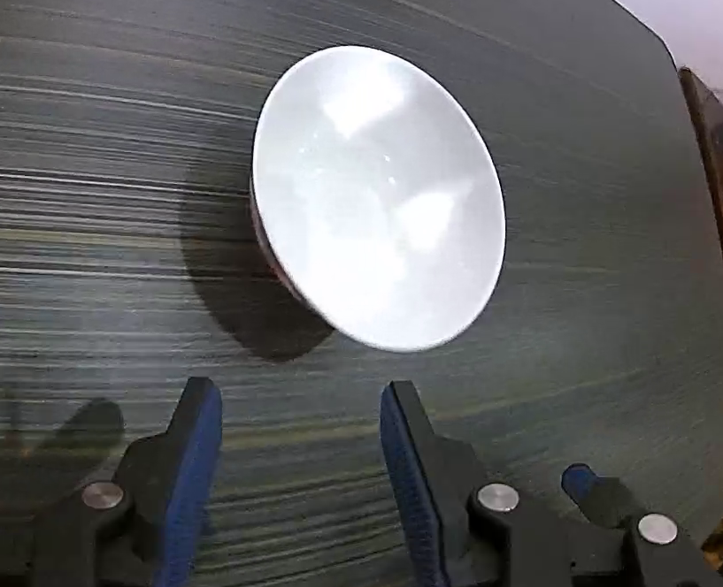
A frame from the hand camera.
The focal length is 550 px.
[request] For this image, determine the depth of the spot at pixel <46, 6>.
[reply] about 0.170 metres
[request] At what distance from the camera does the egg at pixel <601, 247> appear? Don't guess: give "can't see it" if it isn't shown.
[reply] can't see it
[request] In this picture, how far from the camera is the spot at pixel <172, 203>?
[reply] about 0.194 metres
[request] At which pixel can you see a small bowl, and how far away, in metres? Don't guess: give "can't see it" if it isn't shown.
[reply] <378, 212>, 0.229 metres
